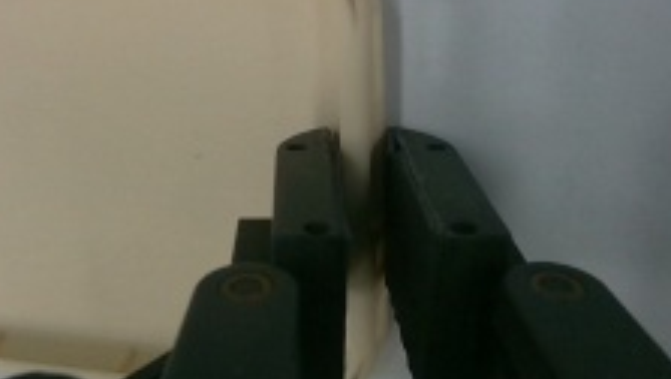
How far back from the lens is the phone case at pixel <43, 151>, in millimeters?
122 millimeters

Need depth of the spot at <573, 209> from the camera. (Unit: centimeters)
10.4 centimeters

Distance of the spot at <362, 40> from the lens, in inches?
3.8 inches

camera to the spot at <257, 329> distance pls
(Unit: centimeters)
6.2 centimeters

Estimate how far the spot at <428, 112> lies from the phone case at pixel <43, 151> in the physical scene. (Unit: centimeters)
7.3 centimeters

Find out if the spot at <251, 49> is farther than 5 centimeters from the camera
yes

